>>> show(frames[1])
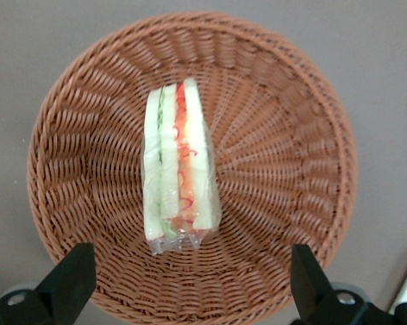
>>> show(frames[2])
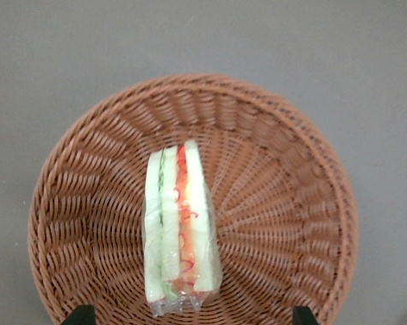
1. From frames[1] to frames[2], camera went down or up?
up
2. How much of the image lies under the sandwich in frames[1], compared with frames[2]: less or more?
more
